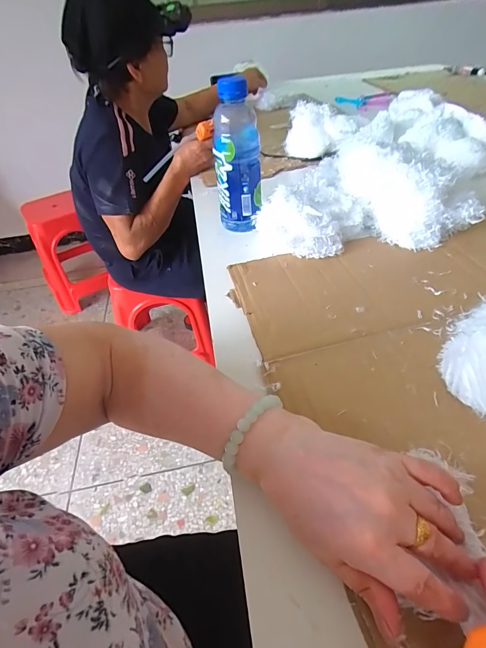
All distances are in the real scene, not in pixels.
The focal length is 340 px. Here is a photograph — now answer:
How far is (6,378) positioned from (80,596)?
128mm

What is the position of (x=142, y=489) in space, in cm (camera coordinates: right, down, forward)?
(-31.6, 52.0, 105.9)

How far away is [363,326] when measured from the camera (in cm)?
39.3

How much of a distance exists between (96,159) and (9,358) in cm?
67.6

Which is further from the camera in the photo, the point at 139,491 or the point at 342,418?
the point at 139,491

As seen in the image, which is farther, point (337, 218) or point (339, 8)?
point (339, 8)

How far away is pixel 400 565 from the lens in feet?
0.619

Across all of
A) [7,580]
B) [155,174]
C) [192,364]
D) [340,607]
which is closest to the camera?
[7,580]

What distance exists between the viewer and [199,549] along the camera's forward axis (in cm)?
46.1

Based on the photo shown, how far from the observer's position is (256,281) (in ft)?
1.544

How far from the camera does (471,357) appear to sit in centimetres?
32.0

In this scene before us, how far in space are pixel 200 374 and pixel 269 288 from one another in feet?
0.671

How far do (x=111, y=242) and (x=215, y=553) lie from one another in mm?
761

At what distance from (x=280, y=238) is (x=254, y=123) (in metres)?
0.172

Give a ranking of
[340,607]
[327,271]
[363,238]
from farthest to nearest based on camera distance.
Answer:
[363,238], [327,271], [340,607]

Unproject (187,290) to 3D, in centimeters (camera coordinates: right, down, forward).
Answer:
(-16.1, -9.5, 97.0)

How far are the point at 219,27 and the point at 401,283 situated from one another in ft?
7.807

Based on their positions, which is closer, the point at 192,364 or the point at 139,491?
the point at 192,364

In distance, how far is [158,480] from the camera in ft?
3.527

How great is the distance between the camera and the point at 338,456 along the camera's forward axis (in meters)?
0.226

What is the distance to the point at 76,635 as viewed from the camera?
0.562ft

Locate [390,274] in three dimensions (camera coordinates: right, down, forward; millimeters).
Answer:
(202, -68, 462)

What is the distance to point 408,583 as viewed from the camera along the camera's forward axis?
0.612 feet
